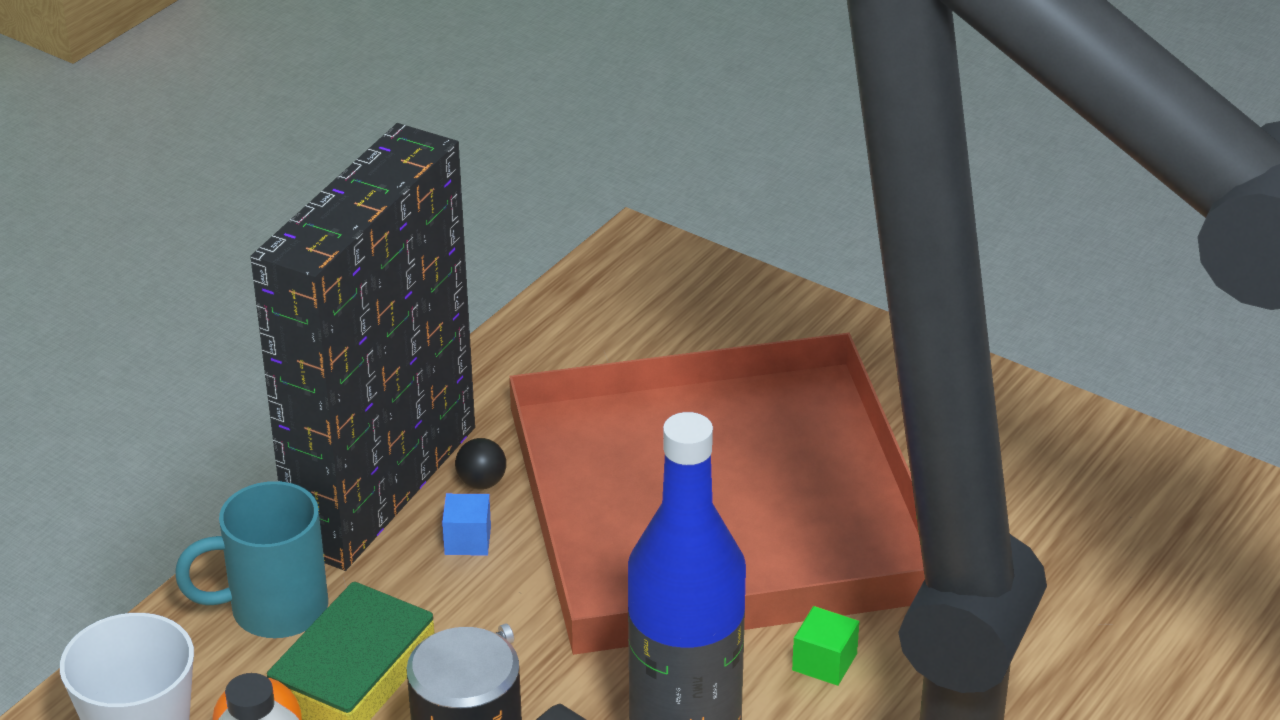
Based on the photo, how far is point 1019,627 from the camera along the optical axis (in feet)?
5.102

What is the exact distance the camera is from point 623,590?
1878 mm

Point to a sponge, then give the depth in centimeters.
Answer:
(353, 654), 178.4 centimeters

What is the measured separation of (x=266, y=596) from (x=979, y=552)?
55.8 cm

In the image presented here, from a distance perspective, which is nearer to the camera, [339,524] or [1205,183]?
[1205,183]

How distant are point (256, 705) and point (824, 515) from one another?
20.62 inches

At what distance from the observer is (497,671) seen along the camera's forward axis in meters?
1.663

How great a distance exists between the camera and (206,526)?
3.245m

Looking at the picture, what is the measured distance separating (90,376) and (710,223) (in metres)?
0.930

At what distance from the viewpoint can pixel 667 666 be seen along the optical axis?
1.637m

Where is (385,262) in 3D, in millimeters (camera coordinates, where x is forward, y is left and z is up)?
(1813, 182, 70)

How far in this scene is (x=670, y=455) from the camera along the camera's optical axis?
1560 mm

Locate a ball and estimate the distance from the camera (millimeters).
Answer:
[480,463], 1945 millimeters

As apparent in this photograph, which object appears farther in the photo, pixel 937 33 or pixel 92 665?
pixel 92 665

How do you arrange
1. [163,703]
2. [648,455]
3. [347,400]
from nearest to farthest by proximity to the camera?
[163,703], [347,400], [648,455]

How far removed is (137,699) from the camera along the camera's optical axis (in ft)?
5.826

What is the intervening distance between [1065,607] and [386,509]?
20.21 inches

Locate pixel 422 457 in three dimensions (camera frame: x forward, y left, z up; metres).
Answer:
(1.959, 0.168, -0.075)

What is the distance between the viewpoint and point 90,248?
3.723 metres
